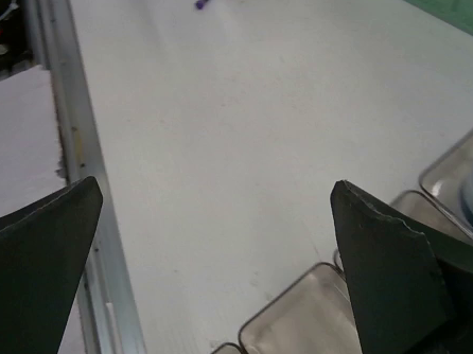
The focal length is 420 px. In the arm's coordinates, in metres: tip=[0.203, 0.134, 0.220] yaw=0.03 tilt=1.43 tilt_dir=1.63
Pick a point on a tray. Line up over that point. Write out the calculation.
Tray: pixel (301, 342)
Going straight down, the gripper lands at: (272, 298)
Gap right in the picture ≈ 0.020 m
Gap up in the picture ≈ -0.032 m
Picture right, in the arm's axes = (cos(yaw), sin(yaw)) = (cos(0.03), sin(0.03)) = (1.000, 0.030)
Picture up, in the arm's axes = (-sin(yaw), cos(yaw)) = (-0.030, 1.000)
Move = gap right × picture right + gap up × picture up = 0.020 × (1.000, 0.030) + (-0.032) × (-0.030, 1.000) = (0.021, -0.031) m
Goal = tip + move = (0.203, 0.134) + (0.021, -0.031) = (0.224, 0.103) m
Length of the move = √(0.021² + (-0.031)²) = 0.037 m
Lined up already (within 0.02 m)? 0.037 ≥ 0.02, so no
